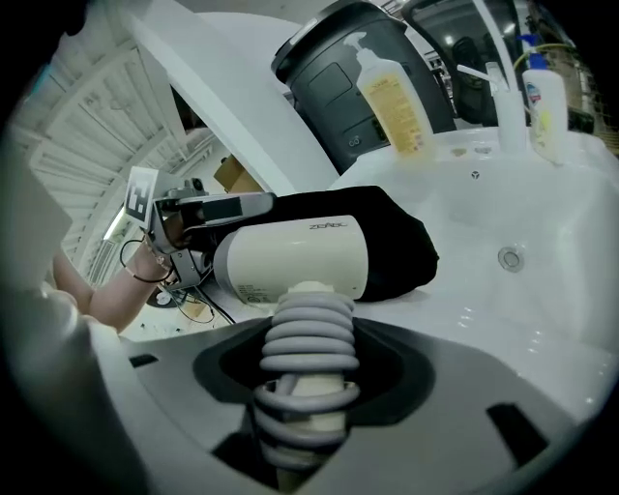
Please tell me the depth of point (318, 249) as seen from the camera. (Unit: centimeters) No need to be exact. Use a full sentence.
Seen from the camera, point (318, 249) lies at a depth of 9cm.
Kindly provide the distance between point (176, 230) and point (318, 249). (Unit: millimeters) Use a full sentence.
A string stretched from point (176, 230) to point (318, 249) would measure 164mm.
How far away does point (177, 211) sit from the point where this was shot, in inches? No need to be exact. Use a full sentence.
The estimated depth of point (177, 211) from the camera is 5in.
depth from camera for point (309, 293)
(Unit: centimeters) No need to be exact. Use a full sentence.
Point (309, 293) lies at roughly 8cm from the camera.
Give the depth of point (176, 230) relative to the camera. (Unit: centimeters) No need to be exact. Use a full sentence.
The distance between the lens and point (176, 230) is 13cm.
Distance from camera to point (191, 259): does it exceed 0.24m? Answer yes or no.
no
